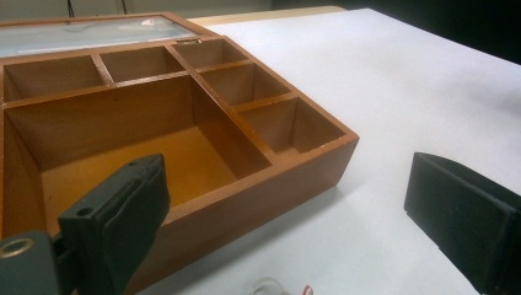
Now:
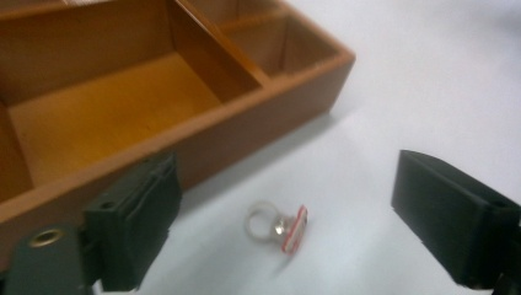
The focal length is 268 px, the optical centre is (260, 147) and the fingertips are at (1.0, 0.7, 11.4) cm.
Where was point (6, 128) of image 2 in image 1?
[37, 191]
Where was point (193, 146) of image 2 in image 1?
[203, 219]
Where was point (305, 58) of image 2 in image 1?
[312, 136]
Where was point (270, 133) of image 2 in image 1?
[279, 206]
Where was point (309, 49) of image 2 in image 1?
[316, 128]
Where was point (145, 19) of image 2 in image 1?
[172, 98]
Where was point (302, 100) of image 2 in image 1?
[310, 175]
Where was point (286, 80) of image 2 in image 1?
[294, 158]
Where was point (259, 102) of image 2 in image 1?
[268, 178]
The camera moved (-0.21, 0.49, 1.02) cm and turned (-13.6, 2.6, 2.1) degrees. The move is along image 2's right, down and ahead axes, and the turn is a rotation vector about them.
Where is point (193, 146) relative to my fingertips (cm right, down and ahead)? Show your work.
Same point in image 1: (203, 219)
Lens distortion: small
Corrected for the turn = (203, 219) rotated by (13.6, -2.6, -2.1) degrees = (194, 156)
Parallax in y = 156 - 146 = 10 px
Pixels from centre = 156 - 147 = 9 px
Depth = (focal length * move down - pixels from centre * move ahead) / parallax = (268 * 0.49 - 9 * 1.02) / 10 = (131.32 - 9.18) / 10 = 122.14 / 10 = 12.2 cm
Right of the camera = (x - centre x) * depth / focal length = (193 - 260) * 12.2 / 268 = -3.0 cm
Down from the camera = (y - centre y) * depth / focal length = (146 - 147) * 12.2 / 268 = 0.0 cm
From the fingertips = (right, down, depth) - fingertips = (-3.0, 0.0, 12.2) - (1.0, 0.7, 11.4) = (-4.0, -0.7, 0.8) cm
Between the fingers? maybe
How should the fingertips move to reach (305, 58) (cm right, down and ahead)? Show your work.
Same point in image 1: (312, 136)
Lens distortion: small, but the point shifts too little to triangulate reliably
Depth ≈ 19.6 cm
Right of the camera = (x - centre x) * depth / focal length = (305 - 260) * 19.6 / 268 = 3.3 cm
Down from the camera = (y - centre y) * depth / focal length = (58 - 147) * 19.6 / 268 = -6.5 cm
From the fingertips = (right, down, depth) - fingertips = (3.3, -6.5, 19.6) - (1.0, 0.7, 11.4) = (2.3, -7.2, 8.2) cm
Between the fingers? no
